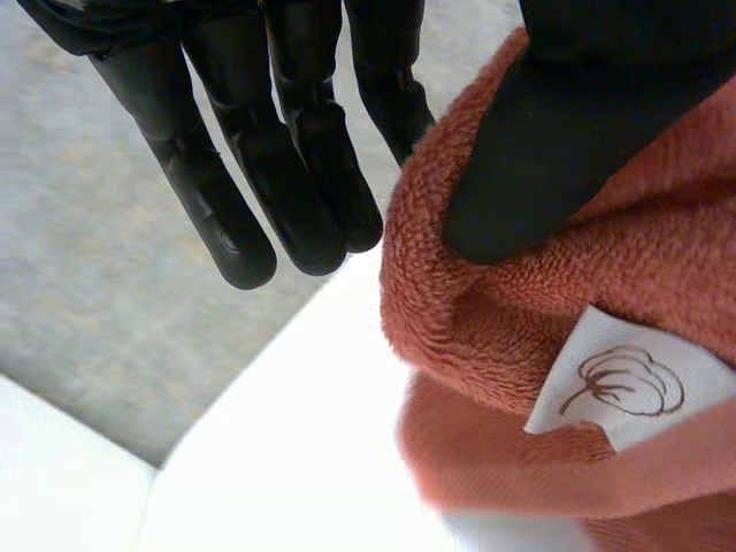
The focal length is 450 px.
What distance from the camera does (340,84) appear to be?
1.866 feet

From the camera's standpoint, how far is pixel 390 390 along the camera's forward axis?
1.039ft

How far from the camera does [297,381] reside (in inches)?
17.70

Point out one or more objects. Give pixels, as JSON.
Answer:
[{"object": "white label", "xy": [627, 385]}]

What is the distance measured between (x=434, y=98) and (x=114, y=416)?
0.59 metres

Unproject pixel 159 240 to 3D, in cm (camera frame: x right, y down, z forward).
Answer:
(-25.7, -4.8, 55.1)

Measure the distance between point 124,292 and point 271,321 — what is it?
7.23 inches

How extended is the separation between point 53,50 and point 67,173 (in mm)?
129

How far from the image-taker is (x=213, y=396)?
1.997ft

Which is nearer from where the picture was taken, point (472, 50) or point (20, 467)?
point (20, 467)

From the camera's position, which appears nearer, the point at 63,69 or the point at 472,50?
the point at 63,69

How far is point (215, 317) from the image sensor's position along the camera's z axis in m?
0.59

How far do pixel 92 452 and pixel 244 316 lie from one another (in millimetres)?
234

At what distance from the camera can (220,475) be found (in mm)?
423

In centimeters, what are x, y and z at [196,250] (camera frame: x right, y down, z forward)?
(-21.7, -3.7, 56.5)

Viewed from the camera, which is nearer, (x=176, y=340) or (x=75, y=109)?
(x=75, y=109)

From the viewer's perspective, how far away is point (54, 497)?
1.455ft

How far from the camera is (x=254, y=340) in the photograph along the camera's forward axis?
60.9 cm
